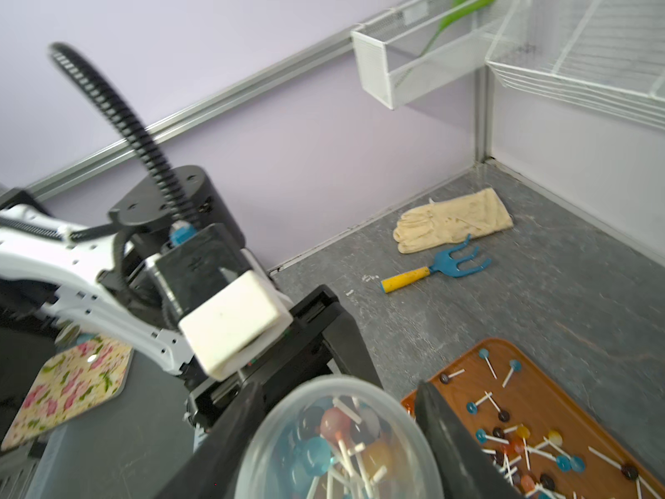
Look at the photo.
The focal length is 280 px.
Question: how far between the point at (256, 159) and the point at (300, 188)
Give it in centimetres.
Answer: roughly 12.1 centimetres

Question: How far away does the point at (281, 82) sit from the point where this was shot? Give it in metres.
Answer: roughly 0.531 metres

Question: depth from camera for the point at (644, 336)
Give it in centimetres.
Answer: roughly 39.7 centimetres

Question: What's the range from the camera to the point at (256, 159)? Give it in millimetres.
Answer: roughly 615 millimetres

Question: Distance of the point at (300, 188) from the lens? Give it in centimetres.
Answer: roughly 68.0 centimetres

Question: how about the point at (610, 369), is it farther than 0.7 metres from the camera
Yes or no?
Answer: no

